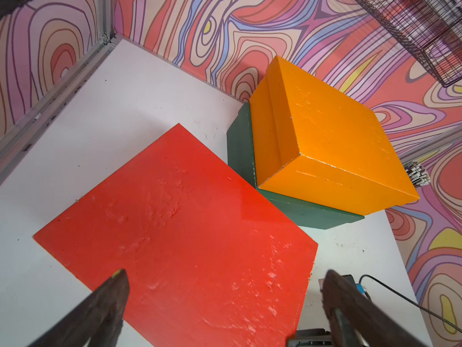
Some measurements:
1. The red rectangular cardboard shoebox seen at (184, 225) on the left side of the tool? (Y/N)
Y
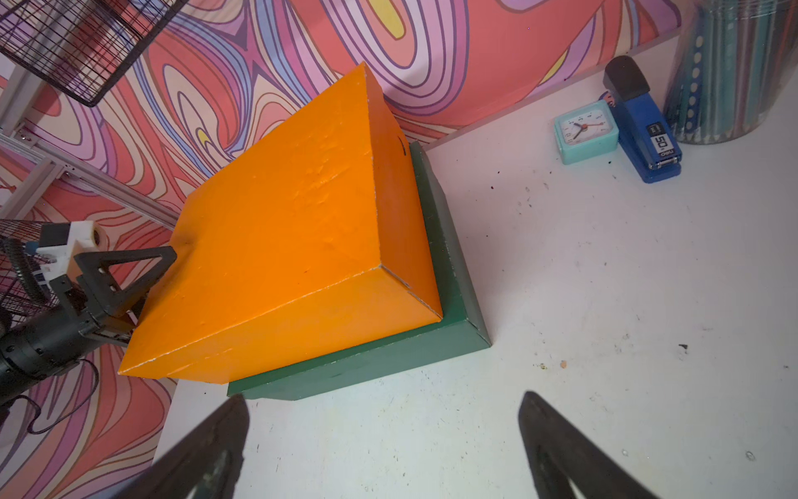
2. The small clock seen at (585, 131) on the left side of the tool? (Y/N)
N
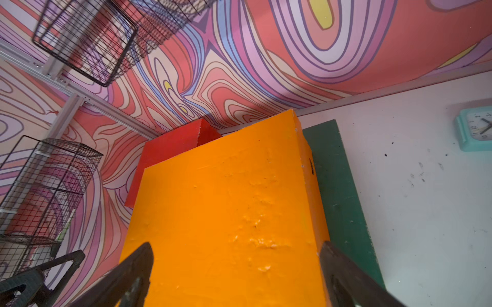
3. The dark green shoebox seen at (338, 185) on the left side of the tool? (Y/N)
N
